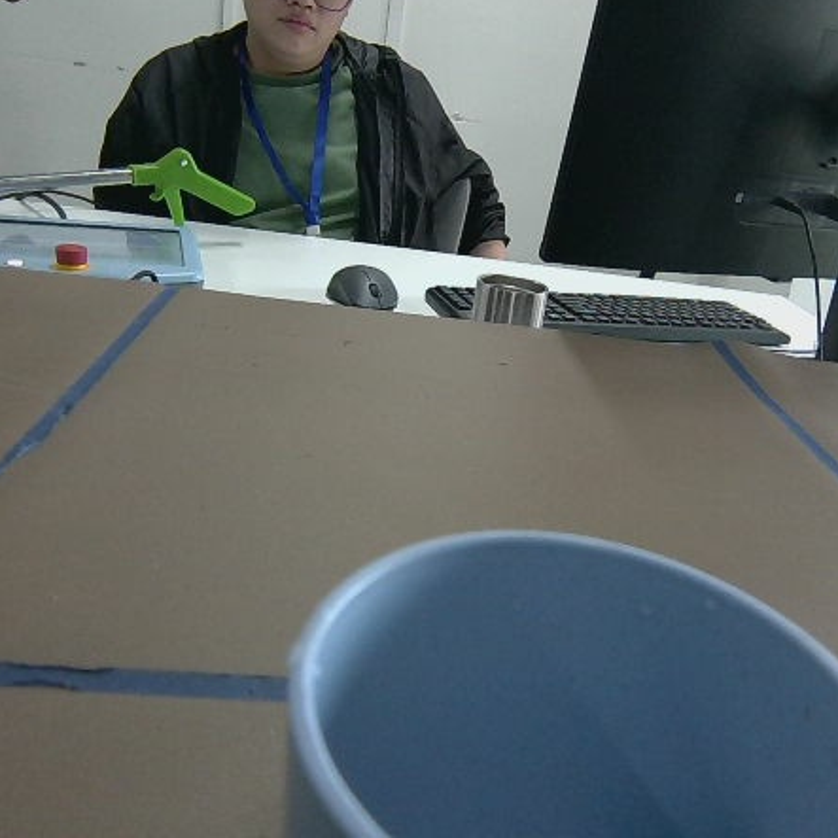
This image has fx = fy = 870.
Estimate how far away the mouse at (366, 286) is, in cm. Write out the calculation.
Actual size ≈ 7.9 cm
Edge pixels: (329, 282), (397, 290)
Size in pixels = √((397 − 329)² + (290 − 282)²) = 68 px
Depth = focal length × actual size ÷ size in pixels = 870 × 7.9 ÷ 68 = 101.1 cm
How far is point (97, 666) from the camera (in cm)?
25.4
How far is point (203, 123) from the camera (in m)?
1.300
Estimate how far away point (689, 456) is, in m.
0.467
